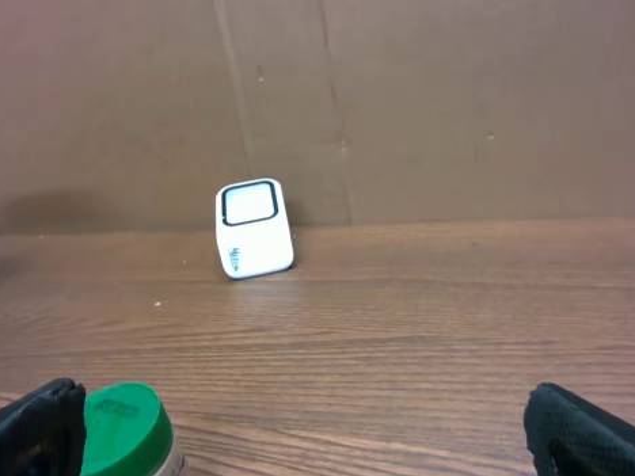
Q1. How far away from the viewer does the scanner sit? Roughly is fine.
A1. I'd say 536 mm.

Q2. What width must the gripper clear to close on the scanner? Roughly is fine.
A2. 89 mm, roughly.

